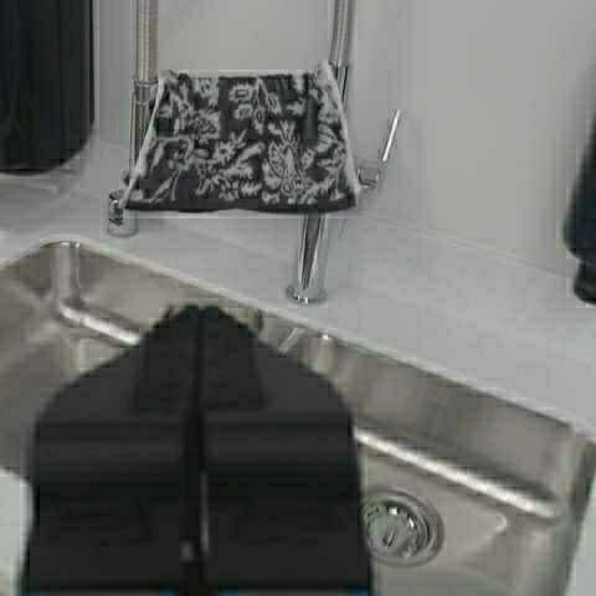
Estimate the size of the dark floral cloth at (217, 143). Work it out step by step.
Actual size ≈ 20.5 cm
Opposite edges: (143, 148), (347, 136)
Size in the image = √((347 - 143)² + (148 - 136)²) = 204 px
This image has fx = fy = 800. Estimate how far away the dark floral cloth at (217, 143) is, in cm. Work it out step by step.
Depth = focal length × actual size / size in the image = 800 × 20.5 / 204 = 80.4 cm
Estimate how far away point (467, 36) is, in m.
0.782
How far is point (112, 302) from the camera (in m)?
1.049
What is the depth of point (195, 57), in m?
0.962
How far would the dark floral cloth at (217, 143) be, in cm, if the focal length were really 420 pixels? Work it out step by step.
Depth = focal length × actual size / size in the image = 420 × 20.5 / 204 = 42.2 cm
